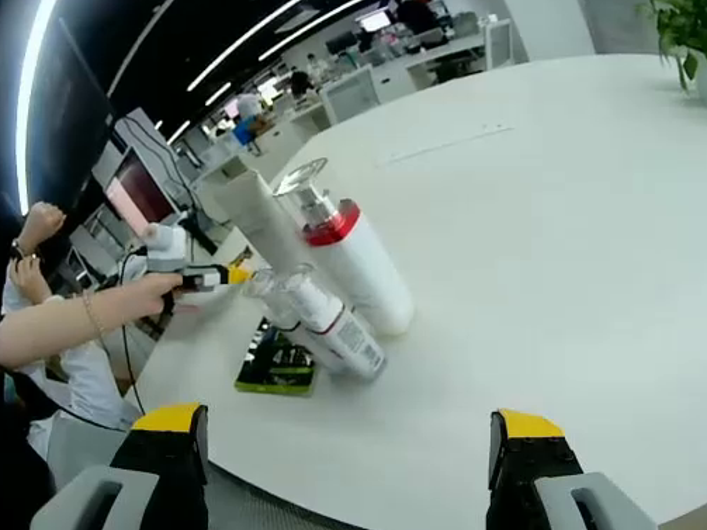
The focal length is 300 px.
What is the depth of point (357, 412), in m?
0.23
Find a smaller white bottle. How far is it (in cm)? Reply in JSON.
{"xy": [328, 321], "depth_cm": 19.9}
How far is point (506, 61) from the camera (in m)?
1.30
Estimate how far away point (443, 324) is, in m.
0.25
